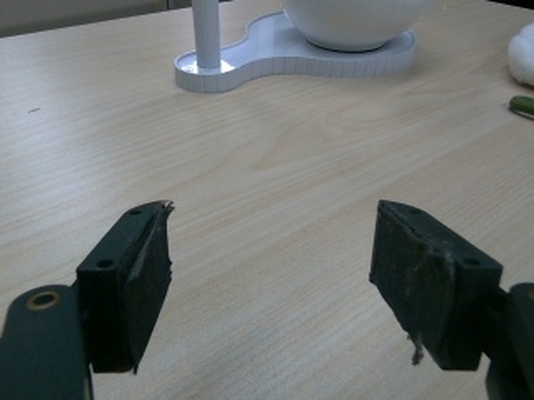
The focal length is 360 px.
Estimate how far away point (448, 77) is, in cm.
31.6
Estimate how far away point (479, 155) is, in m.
0.225
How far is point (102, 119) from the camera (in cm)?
25.4
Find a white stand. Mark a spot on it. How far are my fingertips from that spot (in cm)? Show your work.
Where the fingertips would meet: pixel (274, 224), depth ≈ 11.4 cm
White stand: pixel (274, 52), depth ≈ 31.5 cm
Ahead = object depth − fingertip depth = 31.5 − 11.4 = 20.1 cm
Right of the fingertips ≈ 1.7 cm
Down from the fingertips ≈ -13.6 cm
Total distance = √(ahead² + right² + down²) = √(20.1² + 1.7² + (-13.6)²) = 24.3 cm
